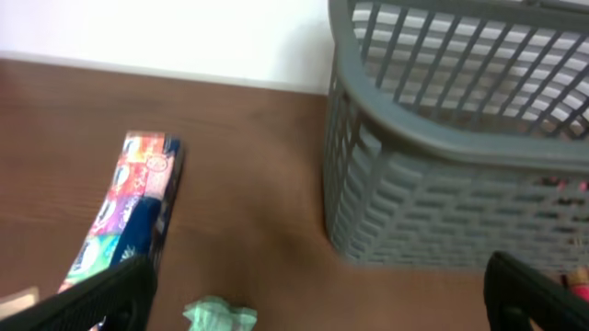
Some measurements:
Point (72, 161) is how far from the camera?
451 millimetres or so.

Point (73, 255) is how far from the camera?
362 millimetres or so.

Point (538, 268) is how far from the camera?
387 millimetres or so.

